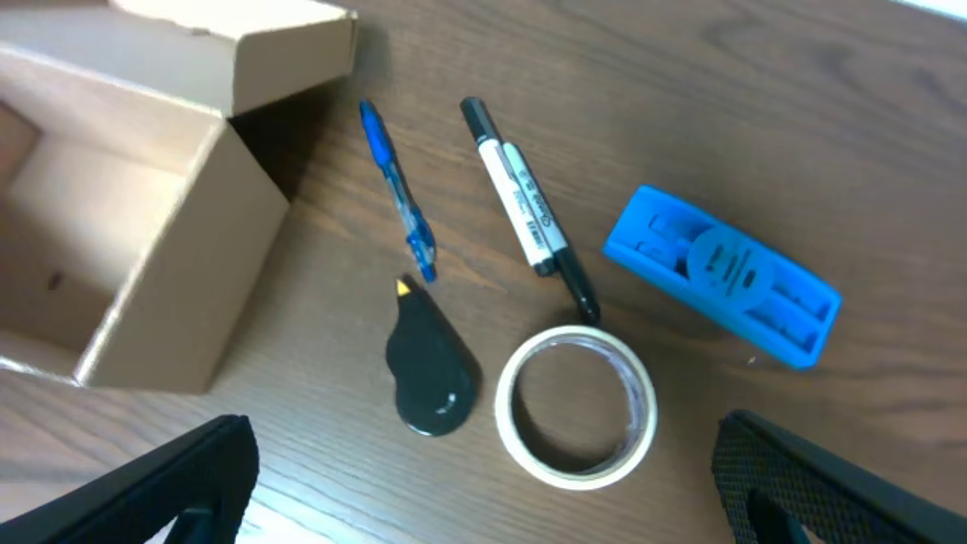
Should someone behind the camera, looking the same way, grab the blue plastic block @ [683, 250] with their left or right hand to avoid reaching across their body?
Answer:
right
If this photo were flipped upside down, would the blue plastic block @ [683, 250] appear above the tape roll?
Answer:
no
